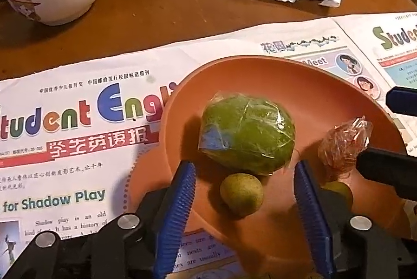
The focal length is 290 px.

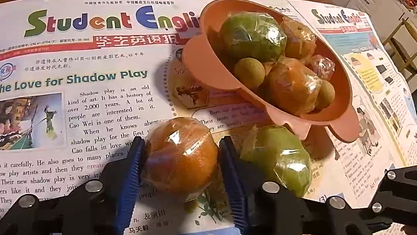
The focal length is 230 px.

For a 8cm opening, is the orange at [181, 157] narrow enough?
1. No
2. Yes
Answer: 2
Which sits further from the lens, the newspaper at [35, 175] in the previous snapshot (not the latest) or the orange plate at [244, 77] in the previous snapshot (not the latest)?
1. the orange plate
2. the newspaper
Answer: 1
